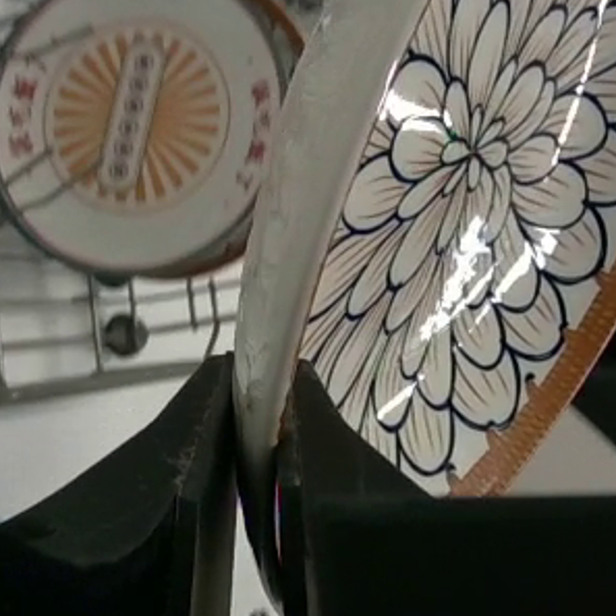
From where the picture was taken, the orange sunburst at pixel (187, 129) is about 51 centimeters away.
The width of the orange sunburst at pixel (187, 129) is 12 centimeters.
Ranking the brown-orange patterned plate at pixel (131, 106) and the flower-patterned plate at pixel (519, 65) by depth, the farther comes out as the brown-orange patterned plate.
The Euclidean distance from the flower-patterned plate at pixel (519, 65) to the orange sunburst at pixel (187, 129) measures 33 centimeters.
